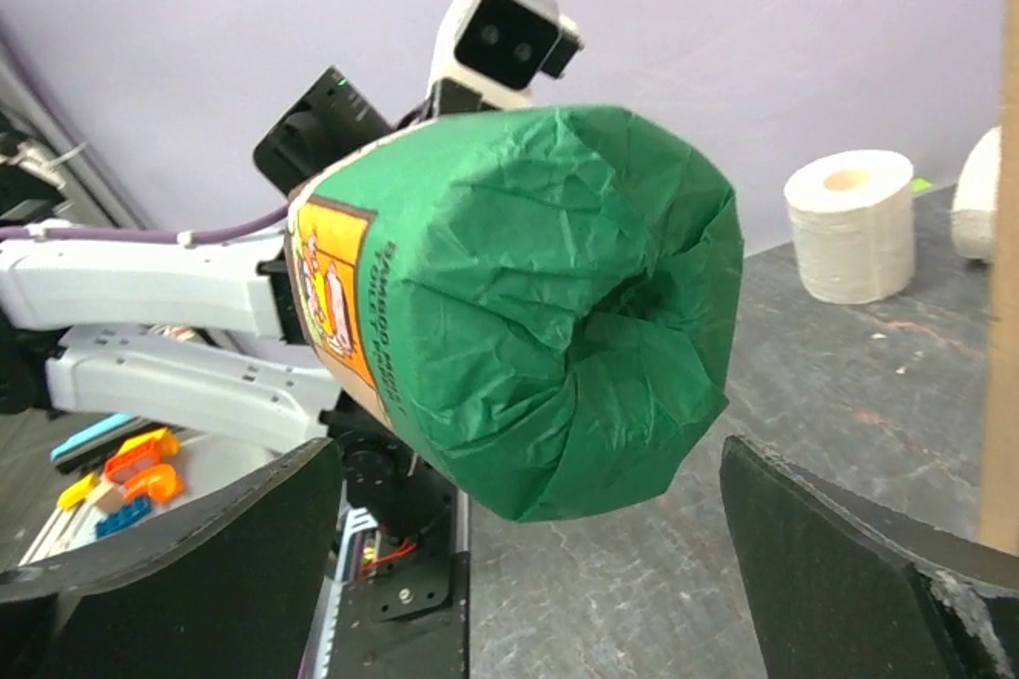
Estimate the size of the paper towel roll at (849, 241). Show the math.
Physical size ≈ 13.6 cm
Endpoints: (848, 152), (851, 303)
Size in the image = √((851 − 848)² + (303 − 152)²) = 151 px
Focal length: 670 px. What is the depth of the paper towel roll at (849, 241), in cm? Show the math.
Distance from the camera = focal length × physical size / size in the image = 670 × 13.6 / 151 = 60.3 cm
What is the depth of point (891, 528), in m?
0.090
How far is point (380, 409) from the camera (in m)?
0.182
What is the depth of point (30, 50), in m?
0.619
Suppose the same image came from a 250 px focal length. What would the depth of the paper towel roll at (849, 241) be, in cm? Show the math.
Distance from the camera = focal length × physical size / size in the image = 250 × 13.6 / 151 = 22.5 cm
